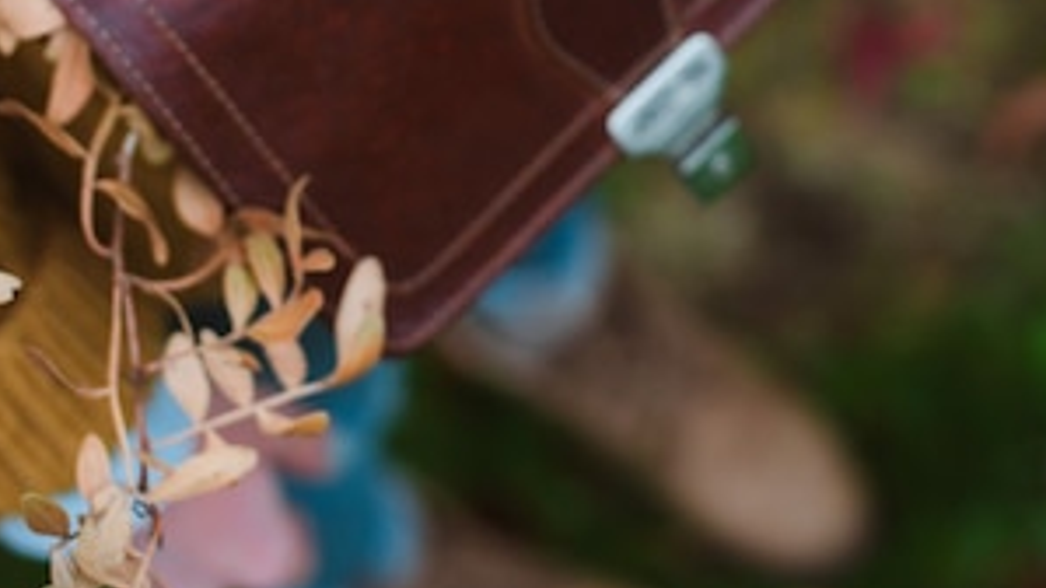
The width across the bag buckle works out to 0.033m.
